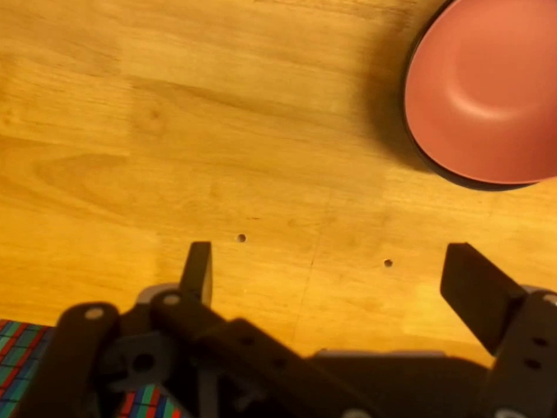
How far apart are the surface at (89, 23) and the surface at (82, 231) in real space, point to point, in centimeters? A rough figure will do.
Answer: Approximately 20 centimetres.
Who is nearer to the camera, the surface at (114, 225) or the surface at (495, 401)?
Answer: The surface at (495, 401).
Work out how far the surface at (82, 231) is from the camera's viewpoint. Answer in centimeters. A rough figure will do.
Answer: Approximately 44 centimetres.
